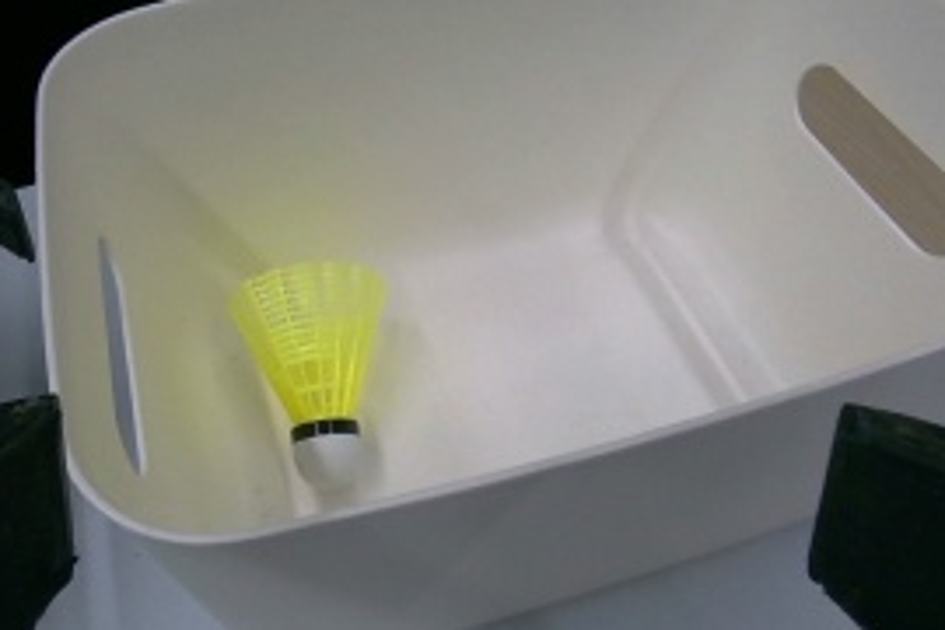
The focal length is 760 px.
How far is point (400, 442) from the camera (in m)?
0.310
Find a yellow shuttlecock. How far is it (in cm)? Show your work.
Position in the image: (316, 365)
Edge pixels: (308, 264), (308, 477)
Size in the image = 477 - 264 = 213 px
Real size: about 8.2 cm
Distance = focal length * real size / size in the image = 760 * 8.2 / 213 = 29.3 cm
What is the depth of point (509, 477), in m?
0.142
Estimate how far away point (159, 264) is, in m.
0.277
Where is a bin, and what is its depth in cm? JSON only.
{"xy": [568, 85], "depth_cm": 30.8}
